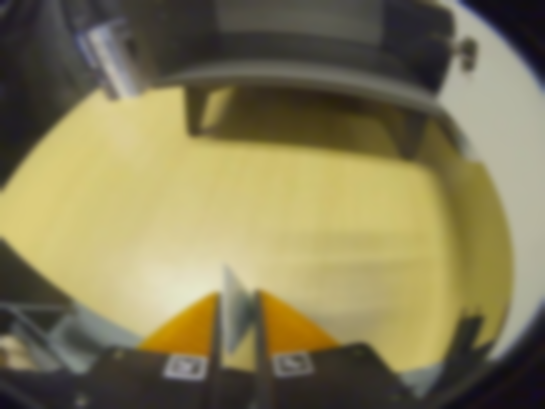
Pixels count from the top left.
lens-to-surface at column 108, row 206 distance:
257 millimetres.
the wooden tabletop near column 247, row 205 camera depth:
258 millimetres.
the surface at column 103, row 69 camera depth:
333 millimetres.
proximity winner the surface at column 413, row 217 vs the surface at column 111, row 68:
The surface at column 413, row 217.
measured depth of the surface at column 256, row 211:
254 millimetres.
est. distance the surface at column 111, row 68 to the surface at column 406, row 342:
742 millimetres.
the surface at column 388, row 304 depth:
196 millimetres.
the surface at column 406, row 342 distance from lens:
171 millimetres.
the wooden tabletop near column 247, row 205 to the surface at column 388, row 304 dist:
199 millimetres.
